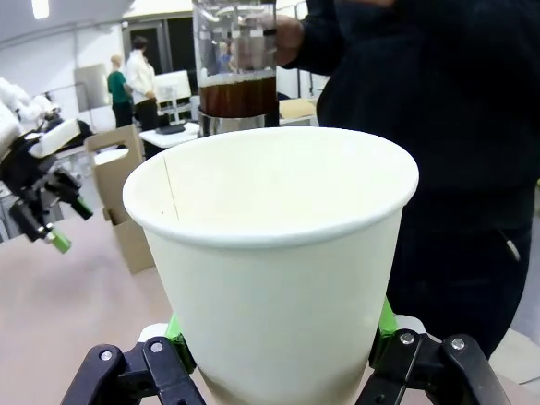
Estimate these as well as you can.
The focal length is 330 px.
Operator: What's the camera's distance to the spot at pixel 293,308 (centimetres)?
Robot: 7 centimetres.
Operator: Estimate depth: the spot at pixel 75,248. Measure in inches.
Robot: 24 inches.
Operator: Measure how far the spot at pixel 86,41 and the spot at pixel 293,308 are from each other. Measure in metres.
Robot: 6.76 metres.
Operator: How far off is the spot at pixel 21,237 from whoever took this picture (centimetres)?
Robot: 69 centimetres.
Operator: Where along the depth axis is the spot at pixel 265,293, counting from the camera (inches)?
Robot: 3 inches.
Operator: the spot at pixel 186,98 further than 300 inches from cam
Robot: Nope.
